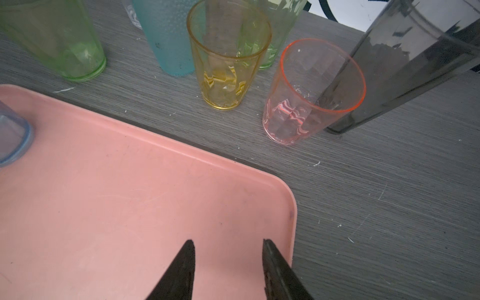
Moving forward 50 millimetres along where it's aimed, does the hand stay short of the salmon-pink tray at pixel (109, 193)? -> yes
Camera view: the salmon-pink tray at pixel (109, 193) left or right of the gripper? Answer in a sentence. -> The salmon-pink tray at pixel (109, 193) lies to the gripper's left.
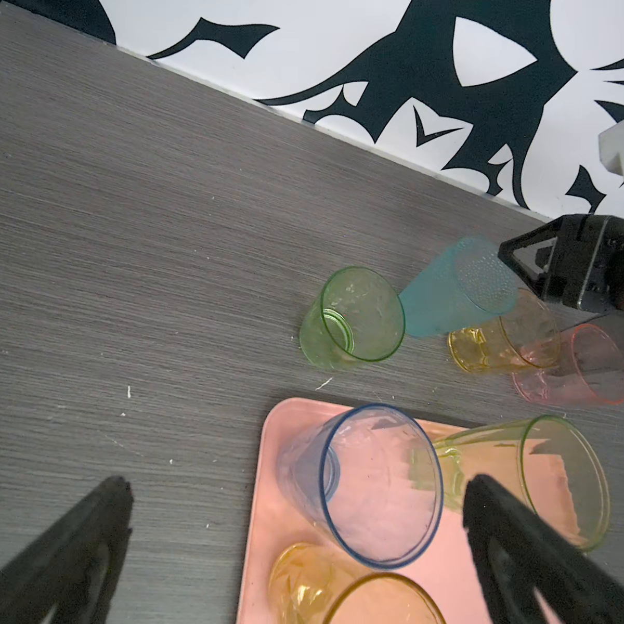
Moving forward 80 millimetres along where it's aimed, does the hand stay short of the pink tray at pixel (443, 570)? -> yes
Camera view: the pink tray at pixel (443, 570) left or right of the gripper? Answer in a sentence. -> The pink tray at pixel (443, 570) lies to the gripper's right.
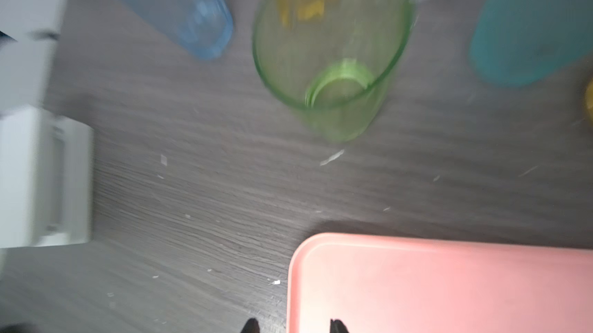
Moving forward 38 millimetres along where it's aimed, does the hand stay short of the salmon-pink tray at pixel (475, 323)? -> yes
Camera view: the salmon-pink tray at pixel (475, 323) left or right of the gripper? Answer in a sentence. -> The salmon-pink tray at pixel (475, 323) lies to the gripper's right.
